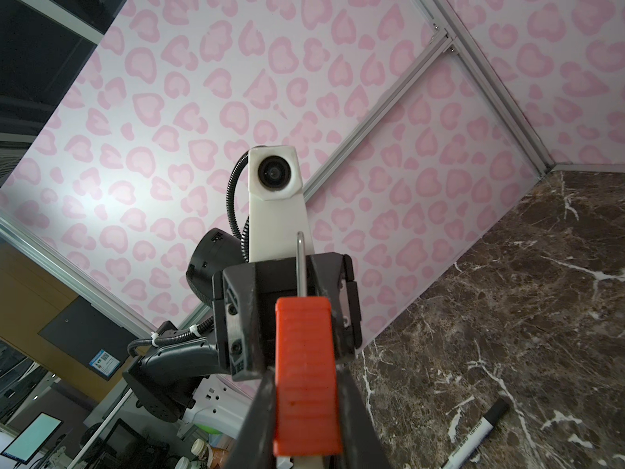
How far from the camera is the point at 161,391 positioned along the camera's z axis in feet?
1.31

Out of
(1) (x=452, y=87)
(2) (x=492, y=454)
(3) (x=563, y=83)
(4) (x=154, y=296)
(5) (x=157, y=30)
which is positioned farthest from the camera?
(4) (x=154, y=296)

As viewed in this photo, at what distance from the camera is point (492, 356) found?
46.9 centimetres

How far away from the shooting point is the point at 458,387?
1.560 feet

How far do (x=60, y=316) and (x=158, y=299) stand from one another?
30.0 centimetres

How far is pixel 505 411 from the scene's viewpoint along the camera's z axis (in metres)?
0.40

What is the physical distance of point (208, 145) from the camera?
64.5cm

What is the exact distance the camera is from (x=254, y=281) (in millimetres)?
156

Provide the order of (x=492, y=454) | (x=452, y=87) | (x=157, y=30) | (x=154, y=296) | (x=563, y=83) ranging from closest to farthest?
(x=492, y=454) < (x=563, y=83) < (x=157, y=30) < (x=452, y=87) < (x=154, y=296)

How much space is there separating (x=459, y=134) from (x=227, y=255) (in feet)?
2.21

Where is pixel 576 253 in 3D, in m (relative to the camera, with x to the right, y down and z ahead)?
(0.463, 0.030, 0.480)

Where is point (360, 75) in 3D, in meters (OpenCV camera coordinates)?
(0.113, -0.353, 0.636)

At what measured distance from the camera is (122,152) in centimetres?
62.9

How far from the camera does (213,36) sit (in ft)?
1.94

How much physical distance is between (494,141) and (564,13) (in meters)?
0.28

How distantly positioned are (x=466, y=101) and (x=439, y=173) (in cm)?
16.8

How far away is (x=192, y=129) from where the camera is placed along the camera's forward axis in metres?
0.63

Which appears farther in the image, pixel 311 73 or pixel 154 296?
pixel 154 296

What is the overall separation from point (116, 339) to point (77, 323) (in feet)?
0.37

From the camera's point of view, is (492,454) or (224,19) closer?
(492,454)

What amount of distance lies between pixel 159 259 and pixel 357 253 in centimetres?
53.4

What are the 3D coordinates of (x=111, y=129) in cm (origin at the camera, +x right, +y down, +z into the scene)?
(-47.9, -23.4, 61.5)
